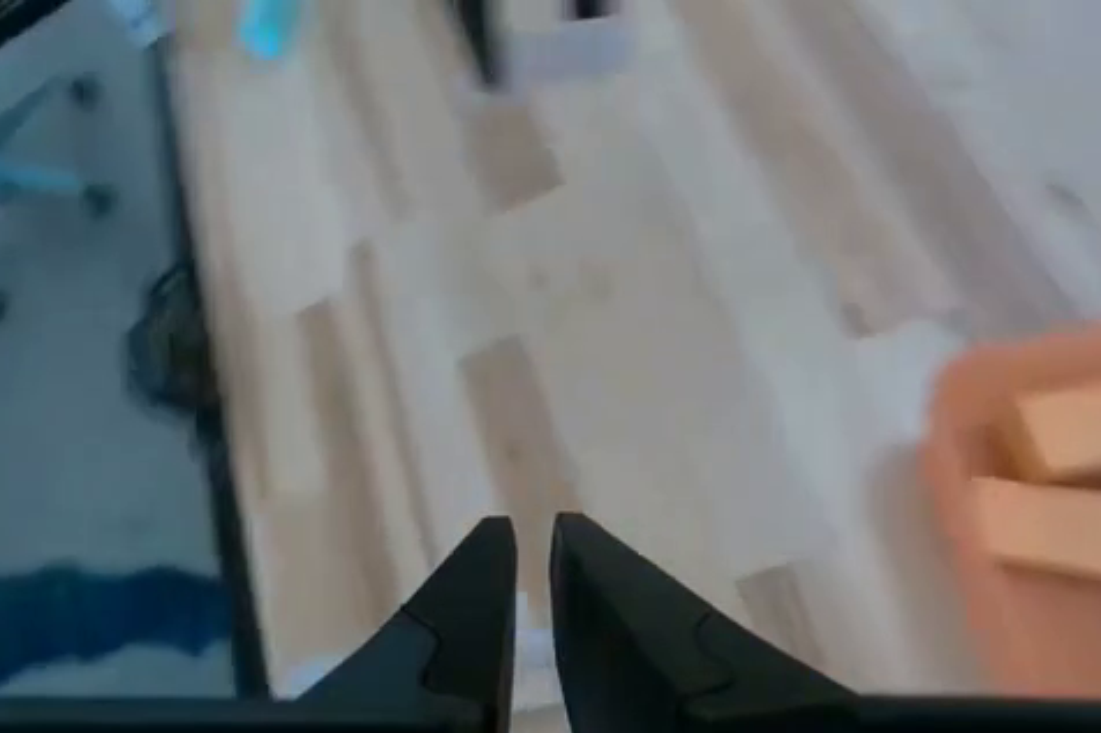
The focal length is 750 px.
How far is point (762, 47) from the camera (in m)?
0.40
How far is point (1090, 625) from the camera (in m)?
0.27
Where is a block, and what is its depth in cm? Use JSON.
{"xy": [1079, 532], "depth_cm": 27.0}
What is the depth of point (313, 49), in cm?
52.1
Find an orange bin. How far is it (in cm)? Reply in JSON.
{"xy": [1079, 639], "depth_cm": 27.3}
